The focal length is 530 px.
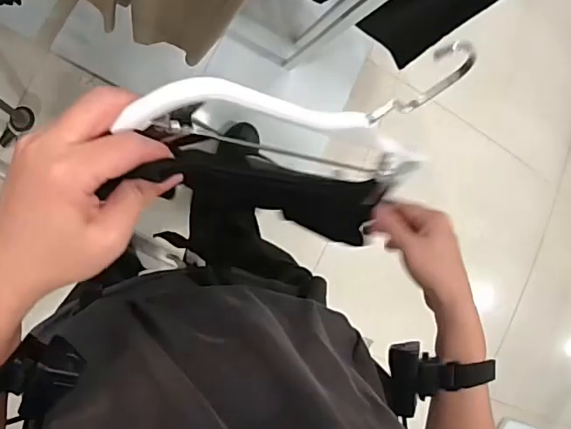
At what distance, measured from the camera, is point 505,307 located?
5.897 feet

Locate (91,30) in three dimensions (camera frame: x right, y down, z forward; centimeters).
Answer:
(-51.1, -48.6, 128.8)

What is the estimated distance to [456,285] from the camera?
0.49m

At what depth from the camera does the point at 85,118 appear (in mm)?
261

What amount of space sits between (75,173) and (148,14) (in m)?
0.67

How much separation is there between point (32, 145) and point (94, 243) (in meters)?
0.06

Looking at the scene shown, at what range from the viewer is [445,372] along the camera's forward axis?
0.47 meters

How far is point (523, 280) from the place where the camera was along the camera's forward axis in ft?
5.95

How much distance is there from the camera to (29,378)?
31.5 cm

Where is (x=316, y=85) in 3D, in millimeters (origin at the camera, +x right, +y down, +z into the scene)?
(94, -370, 1519)

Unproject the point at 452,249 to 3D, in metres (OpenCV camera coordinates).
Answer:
(0.166, 0.038, 0.513)

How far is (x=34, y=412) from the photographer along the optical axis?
13.20 inches

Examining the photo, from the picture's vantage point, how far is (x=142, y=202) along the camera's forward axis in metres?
0.29

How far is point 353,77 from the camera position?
1.59 metres
